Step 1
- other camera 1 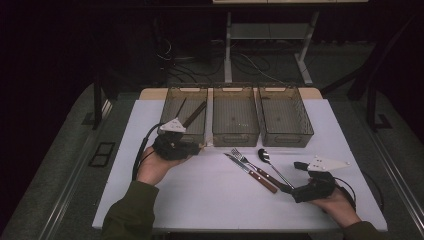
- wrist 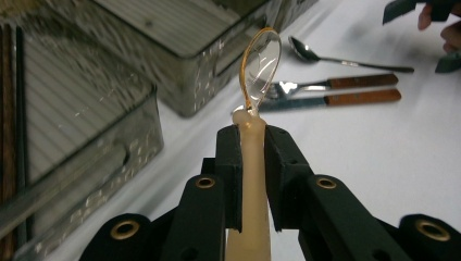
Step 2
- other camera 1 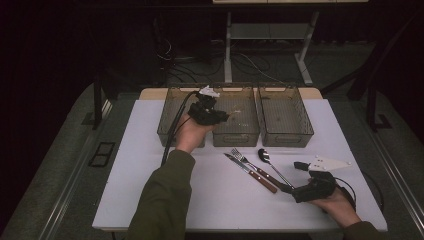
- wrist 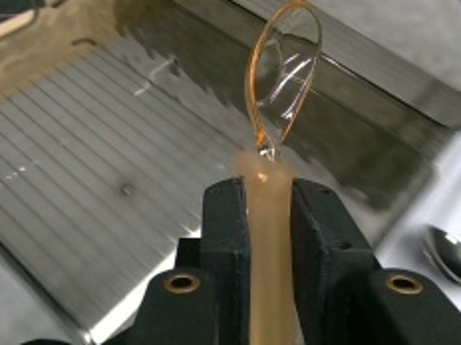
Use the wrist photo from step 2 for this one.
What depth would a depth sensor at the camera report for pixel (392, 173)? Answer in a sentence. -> Looking through the camera, pixel (392, 173) is about 8.6 inches away.
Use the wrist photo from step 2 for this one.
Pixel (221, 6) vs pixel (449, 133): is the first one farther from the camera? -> Yes.
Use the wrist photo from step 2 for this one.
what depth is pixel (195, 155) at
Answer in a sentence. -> The camera depth at pixel (195, 155) is 10.9 inches.
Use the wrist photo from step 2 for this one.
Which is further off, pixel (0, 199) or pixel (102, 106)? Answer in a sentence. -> Between pixel (0, 199) and pixel (102, 106), the greater distance from the camera belongs to pixel (102, 106).
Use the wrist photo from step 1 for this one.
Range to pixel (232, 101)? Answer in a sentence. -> Measured from the camera, pixel (232, 101) is 9.7 inches away.
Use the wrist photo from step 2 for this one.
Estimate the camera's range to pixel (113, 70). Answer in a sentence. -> Pixel (113, 70) lies at roughly 12.3 inches from the camera.
